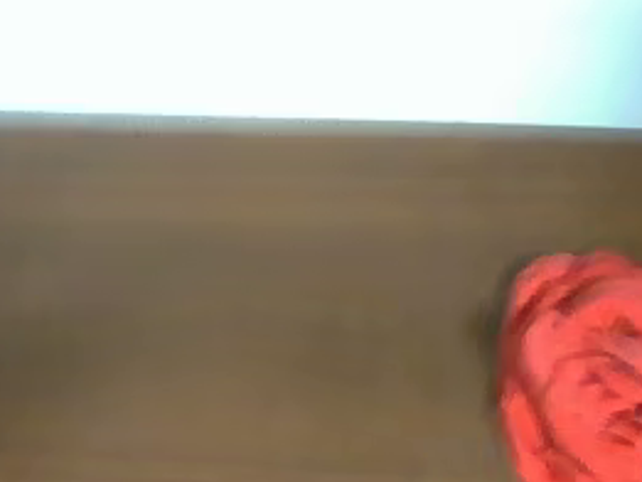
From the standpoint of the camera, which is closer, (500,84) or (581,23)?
(581,23)

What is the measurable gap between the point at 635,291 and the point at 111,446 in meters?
0.407

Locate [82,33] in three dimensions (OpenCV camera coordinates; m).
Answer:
(-0.219, -0.193, 0.769)

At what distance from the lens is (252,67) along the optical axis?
786 mm

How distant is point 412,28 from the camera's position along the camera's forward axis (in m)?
0.741

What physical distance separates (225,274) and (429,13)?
0.983 ft

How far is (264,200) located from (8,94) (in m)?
0.289

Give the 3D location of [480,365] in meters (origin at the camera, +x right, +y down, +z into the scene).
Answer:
(0.129, 0.099, 0.627)

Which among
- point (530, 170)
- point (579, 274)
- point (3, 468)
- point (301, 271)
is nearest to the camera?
point (3, 468)

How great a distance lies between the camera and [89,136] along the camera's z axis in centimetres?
81.6

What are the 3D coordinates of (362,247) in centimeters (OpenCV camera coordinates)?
(3.9, 0.6, 71.1)

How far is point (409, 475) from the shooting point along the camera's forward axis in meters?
0.566

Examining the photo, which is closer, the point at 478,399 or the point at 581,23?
the point at 478,399

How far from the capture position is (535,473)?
55.4 cm

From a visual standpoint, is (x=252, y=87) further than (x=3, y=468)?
Yes

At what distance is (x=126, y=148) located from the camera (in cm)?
80.4

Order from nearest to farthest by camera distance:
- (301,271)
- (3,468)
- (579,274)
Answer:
(3,468)
(579,274)
(301,271)

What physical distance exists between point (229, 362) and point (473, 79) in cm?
36.6

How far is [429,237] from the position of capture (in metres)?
0.717

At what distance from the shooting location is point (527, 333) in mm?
580

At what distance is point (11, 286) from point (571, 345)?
1.505 feet

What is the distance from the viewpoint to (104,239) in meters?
0.724

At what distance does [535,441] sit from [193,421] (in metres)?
0.252
